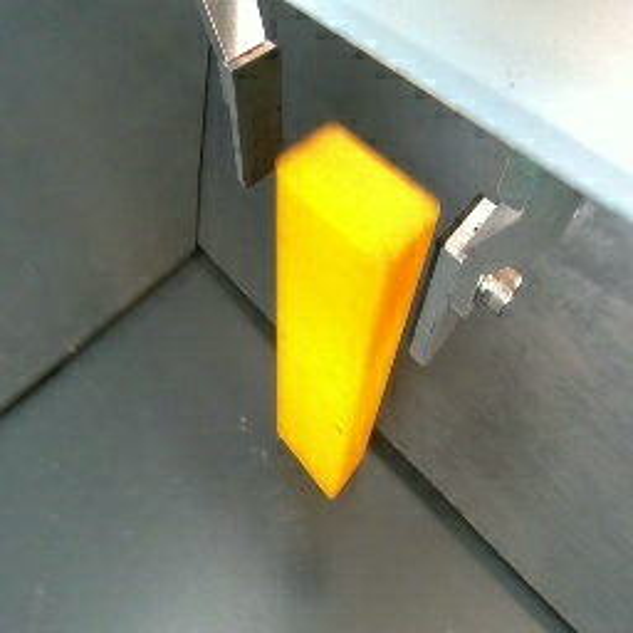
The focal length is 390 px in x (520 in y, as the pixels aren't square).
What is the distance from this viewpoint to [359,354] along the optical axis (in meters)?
0.143

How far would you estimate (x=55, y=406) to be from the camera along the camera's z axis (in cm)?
24.7

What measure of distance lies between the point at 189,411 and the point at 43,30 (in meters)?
0.204

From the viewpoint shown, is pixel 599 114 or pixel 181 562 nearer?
pixel 599 114

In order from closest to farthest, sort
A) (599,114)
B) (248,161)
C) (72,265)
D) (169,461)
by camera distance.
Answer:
1. (599,114)
2. (248,161)
3. (169,461)
4. (72,265)

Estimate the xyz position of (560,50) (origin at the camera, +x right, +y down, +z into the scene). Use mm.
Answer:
(41, -33, 63)

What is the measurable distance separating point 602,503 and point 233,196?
268mm

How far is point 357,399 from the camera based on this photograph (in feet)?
0.533

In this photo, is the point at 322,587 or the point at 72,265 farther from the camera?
the point at 72,265

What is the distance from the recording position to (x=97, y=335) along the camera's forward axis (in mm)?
273

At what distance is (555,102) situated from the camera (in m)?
0.064

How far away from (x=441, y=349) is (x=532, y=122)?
0.556 feet

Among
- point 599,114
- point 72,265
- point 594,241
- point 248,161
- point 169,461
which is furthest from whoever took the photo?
point 72,265

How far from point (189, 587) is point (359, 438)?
4.26 inches

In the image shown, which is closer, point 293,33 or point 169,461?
point 169,461

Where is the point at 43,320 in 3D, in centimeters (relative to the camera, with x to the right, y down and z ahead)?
(-17.2, 0.0, 24.8)

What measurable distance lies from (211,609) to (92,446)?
0.105 m

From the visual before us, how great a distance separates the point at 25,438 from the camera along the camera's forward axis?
0.775 feet

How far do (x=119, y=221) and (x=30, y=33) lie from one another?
0.318 ft

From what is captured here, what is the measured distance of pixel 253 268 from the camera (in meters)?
0.285

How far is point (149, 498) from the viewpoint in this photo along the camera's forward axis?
224mm

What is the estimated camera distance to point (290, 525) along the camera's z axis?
222 mm

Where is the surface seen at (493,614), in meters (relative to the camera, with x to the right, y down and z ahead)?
(0.099, 0.119, 0.207)
